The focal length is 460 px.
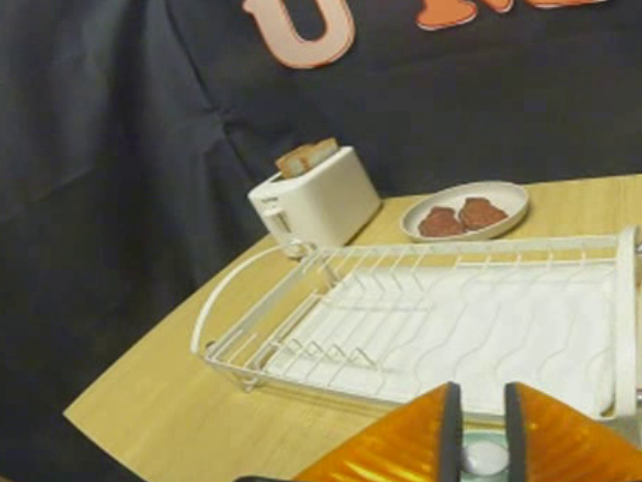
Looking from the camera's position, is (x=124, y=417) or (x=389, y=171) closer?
(x=124, y=417)

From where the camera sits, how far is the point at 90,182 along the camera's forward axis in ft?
3.281

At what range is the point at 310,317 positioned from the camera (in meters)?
0.593

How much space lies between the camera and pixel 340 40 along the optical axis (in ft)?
2.662

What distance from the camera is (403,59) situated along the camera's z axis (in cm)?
75.8

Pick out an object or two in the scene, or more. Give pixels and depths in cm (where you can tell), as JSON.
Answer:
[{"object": "white wire dish rack", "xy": [428, 319]}, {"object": "white toaster", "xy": [316, 199], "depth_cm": 70.2}, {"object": "spoon", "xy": [485, 457]}]

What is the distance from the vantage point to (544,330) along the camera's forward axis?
15.21 inches

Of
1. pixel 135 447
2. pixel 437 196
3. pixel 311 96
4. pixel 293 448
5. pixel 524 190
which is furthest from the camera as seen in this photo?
pixel 311 96

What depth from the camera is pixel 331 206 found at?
2.394 feet

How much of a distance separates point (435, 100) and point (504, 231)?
0.329 metres

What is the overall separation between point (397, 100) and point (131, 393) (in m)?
0.732

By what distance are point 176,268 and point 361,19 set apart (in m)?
0.827

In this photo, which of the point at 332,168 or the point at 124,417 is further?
the point at 332,168

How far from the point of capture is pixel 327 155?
0.753 meters

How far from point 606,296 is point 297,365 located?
34.4 cm

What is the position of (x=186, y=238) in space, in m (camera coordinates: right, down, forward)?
(-0.363, -0.005, 1.201)

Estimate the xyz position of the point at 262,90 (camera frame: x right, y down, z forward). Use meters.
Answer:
(-0.151, -0.382, 1.004)

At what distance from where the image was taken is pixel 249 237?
4.014 ft
